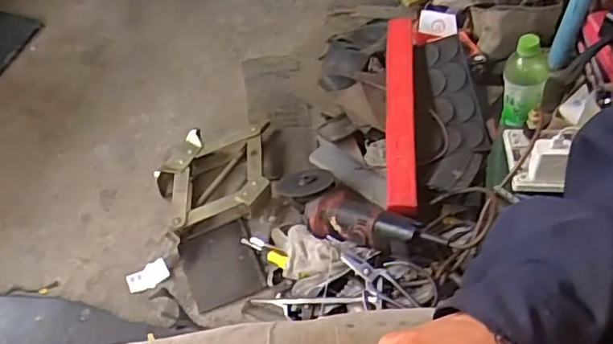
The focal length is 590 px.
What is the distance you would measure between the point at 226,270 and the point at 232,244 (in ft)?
0.141

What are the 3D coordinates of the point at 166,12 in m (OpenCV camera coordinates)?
(-0.287, -0.328, 1.215)

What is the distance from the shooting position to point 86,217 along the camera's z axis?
970 mm

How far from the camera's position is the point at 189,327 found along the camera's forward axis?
85.0 centimetres

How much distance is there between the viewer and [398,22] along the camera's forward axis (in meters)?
0.978

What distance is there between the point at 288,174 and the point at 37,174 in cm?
46.2

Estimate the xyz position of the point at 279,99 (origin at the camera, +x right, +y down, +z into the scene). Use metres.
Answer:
(-0.049, -0.133, 1.078)

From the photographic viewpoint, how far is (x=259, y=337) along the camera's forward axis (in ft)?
1.373

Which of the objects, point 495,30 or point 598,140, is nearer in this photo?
point 598,140

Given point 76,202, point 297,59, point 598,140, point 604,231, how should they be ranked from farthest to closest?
1. point 297,59
2. point 76,202
3. point 598,140
4. point 604,231

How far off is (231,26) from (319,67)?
20.3 centimetres

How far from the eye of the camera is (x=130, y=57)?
1157 millimetres

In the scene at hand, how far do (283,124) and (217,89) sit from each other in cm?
15.5

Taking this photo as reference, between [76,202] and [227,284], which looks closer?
[227,284]

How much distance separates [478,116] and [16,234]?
754 millimetres

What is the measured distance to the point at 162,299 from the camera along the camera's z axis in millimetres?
879

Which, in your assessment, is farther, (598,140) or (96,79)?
(96,79)

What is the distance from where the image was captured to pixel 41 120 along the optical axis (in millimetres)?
1090

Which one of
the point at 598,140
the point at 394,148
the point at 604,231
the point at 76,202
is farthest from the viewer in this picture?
the point at 76,202

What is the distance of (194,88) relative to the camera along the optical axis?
43.54 inches

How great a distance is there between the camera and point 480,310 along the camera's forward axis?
35.7cm

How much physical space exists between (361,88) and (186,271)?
412 mm

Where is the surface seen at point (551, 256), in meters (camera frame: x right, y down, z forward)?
(0.152, 0.053, 0.367)
